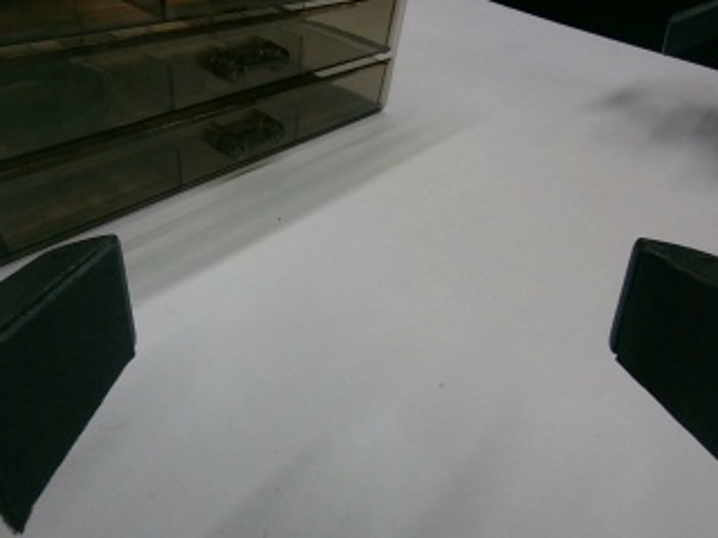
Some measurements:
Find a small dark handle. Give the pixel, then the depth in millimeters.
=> <243, 133>, 220 mm
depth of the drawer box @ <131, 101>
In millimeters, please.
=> 172 mm from the camera.
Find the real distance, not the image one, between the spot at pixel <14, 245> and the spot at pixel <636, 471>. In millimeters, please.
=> About 213 mm.
